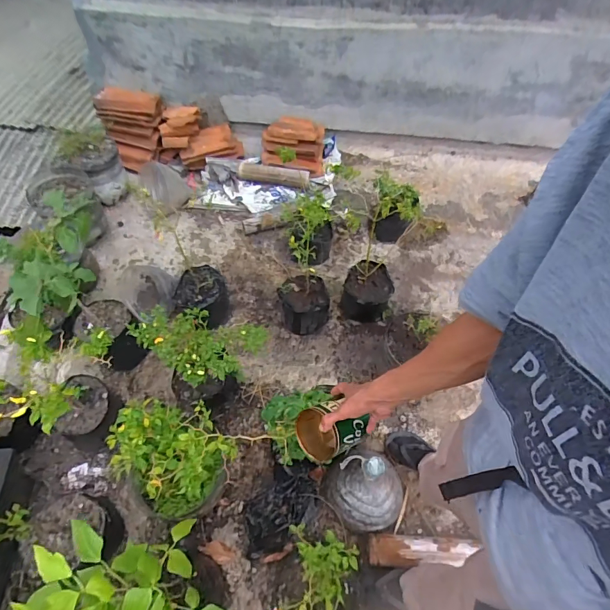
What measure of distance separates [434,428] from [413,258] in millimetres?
776

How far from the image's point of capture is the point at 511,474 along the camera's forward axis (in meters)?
0.42

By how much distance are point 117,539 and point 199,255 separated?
107.7cm

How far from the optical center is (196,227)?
6.011ft

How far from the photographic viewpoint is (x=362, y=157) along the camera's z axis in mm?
2113

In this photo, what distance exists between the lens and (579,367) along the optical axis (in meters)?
0.25

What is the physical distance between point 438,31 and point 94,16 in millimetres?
1424

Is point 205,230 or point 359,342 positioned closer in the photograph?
point 359,342

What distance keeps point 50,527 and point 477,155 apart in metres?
2.35

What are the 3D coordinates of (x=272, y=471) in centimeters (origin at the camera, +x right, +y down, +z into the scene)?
(-10.5, 54.3, 126.3)

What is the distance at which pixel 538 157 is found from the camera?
2042 millimetres

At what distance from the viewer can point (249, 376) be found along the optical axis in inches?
55.70

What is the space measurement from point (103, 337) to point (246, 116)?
5.190 feet

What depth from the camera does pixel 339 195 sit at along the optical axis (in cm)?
198.2

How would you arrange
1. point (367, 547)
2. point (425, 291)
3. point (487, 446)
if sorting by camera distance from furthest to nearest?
point (425, 291) > point (367, 547) > point (487, 446)

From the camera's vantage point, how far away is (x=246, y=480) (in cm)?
124.9

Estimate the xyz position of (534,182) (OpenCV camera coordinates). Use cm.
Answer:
(120.0, -64.1, 202.4)

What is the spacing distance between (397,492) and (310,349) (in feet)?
1.91

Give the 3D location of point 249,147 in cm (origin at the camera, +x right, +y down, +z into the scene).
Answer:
(-30.5, -86.9, 213.9)

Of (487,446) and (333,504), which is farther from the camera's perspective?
(333,504)

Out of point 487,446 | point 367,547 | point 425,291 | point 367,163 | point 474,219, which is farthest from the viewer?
point 367,163

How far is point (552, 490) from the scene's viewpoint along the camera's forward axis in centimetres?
28.9

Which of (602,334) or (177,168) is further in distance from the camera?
(177,168)
